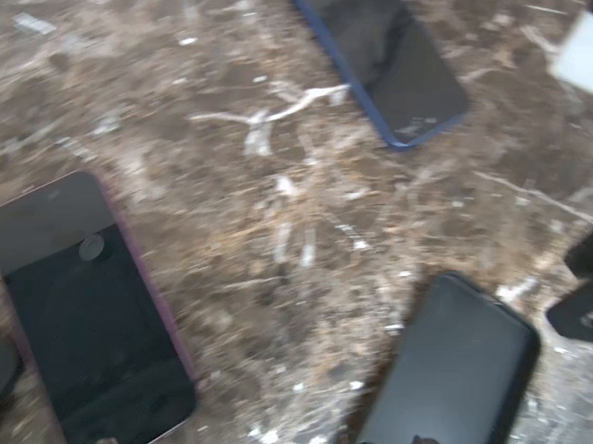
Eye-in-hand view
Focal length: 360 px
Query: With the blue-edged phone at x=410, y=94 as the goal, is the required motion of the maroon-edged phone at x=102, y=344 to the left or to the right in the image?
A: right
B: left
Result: A
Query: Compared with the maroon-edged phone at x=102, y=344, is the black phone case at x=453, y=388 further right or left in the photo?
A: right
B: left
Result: A
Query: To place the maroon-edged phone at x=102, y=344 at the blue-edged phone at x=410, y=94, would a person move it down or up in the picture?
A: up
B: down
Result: A
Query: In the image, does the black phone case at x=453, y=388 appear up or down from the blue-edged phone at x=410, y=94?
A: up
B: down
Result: B
